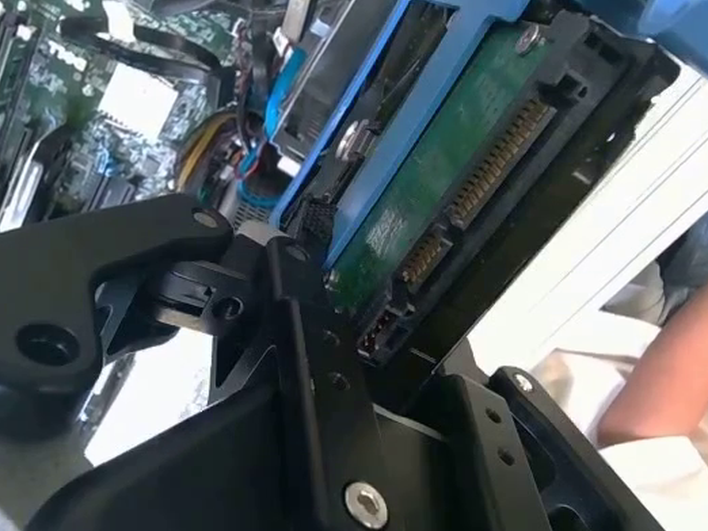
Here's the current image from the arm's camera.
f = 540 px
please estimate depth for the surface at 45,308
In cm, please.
6.9 centimetres

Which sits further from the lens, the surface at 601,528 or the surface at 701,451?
the surface at 701,451

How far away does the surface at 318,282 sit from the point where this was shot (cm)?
10.9 centimetres

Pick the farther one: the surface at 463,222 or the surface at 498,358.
the surface at 498,358

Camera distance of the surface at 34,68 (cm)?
36.6 centimetres

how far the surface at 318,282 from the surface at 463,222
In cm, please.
3.1 centimetres

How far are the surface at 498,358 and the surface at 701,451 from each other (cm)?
26.8 centimetres

